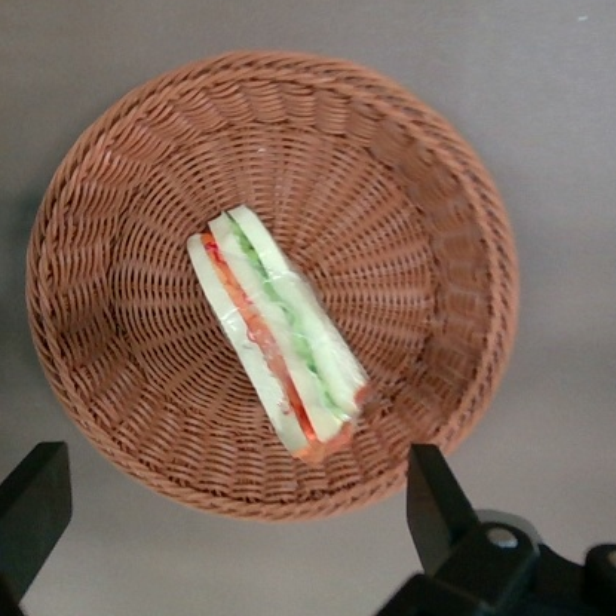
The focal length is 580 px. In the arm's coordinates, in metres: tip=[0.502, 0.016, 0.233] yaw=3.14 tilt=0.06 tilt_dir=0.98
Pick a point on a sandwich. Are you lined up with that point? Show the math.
Sandwich: pixel (278, 330)
Spot straight below the gripper: (272, 300)
Offset right in the picture ≈ 0.003 m
Offset up in the picture ≈ -0.013 m
Picture right, in the arm's axes = (cos(yaw), sin(yaw)) = (cos(3.14), sin(3.14)) = (-1.000, 0.002)
Picture up, in the arm's axes = (-sin(yaw), cos(yaw)) = (-0.002, -1.000)
Move = offset right × picture right + offset up × picture up = 0.003 × (-1.000, 0.002) + (-0.013) × (-0.002, -1.000) = (-0.003, 0.013) m
Goal = tip + move = (0.502, 0.016) + (-0.003, 0.013) = (0.499, 0.029) m
Length of the move = √((-0.003)² + 0.013²) = 0.013 m
Lined up (within 0.02 m)? 0.013 < 0.02, so yes
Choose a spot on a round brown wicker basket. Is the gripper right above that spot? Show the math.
Round brown wicker basket: pixel (106, 273)
Spot straight below the gripper: (272, 300)
Offset right in the picture ≈ -0.115 m
Offset up in the picture ≈ 0.001 m
Picture right, in the arm's axes = (cos(yaw), sin(yaw)) = (cos(3.14), sin(3.14)) = (-1.000, 0.002)
Picture up, in the arm's axes = (-sin(yaw), cos(yaw)) = (-0.002, -1.000)
Move = offset right × picture right + offset up × picture up = -0.115 × (-1.000, 0.002) + 0.001 × (-0.002, -1.000) = (0.115, -0.001) m
Goal = tip + move = (0.502, 0.016) + (0.115, -0.001) = (0.617, 0.015) m
Length of the move = √(0.115² + (-0.001)²) = 0.115 m
Lined up (within 0.02 m)? 0.115 ≥ 0.02, so no
